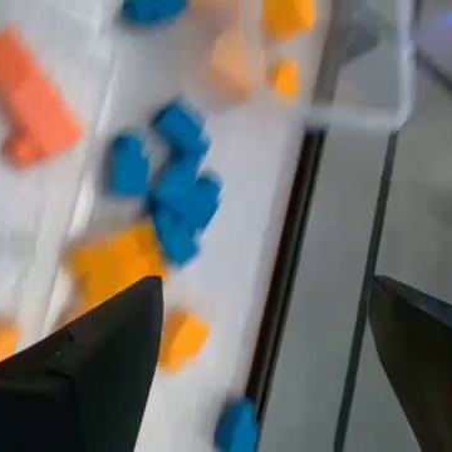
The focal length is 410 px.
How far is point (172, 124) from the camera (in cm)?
38.2
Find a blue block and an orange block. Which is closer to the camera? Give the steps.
Blue block: at (235, 431), depth ≈ 42.6 cm
Orange block: at (48, 131), depth ≈ 32.3 cm
Comparison: 32.3 < 42.6
Closer to the camera: orange block
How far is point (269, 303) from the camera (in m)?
0.484
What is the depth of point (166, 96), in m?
0.415
